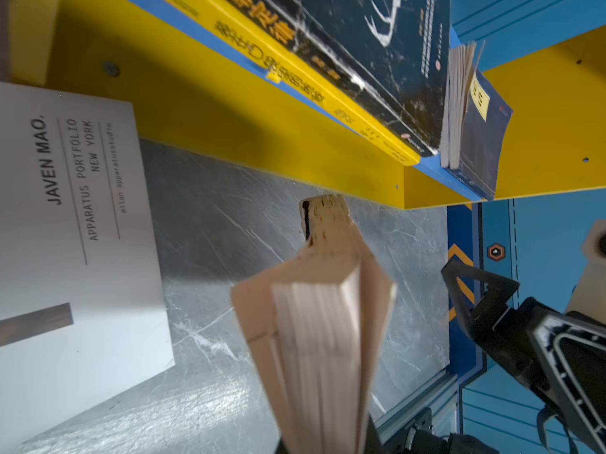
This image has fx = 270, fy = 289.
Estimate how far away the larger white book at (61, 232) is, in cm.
14.2
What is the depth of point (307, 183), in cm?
34.1
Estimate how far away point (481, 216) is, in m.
0.766
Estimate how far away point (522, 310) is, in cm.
25.7
